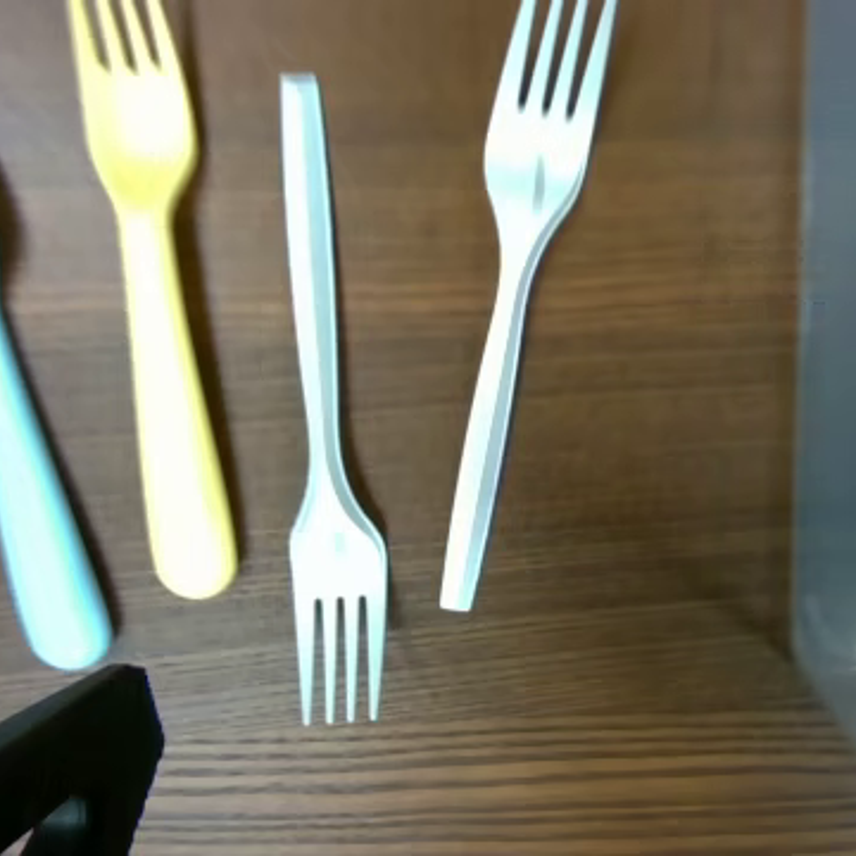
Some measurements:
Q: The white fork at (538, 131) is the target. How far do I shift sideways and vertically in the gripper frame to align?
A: 0.004 m to the right, then 0.054 m up
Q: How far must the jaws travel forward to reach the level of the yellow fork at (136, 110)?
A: 0.135 m
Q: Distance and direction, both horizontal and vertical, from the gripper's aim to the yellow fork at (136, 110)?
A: 0.096 m to the left, then 0.060 m up
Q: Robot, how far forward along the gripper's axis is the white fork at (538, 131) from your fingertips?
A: 0.142 m
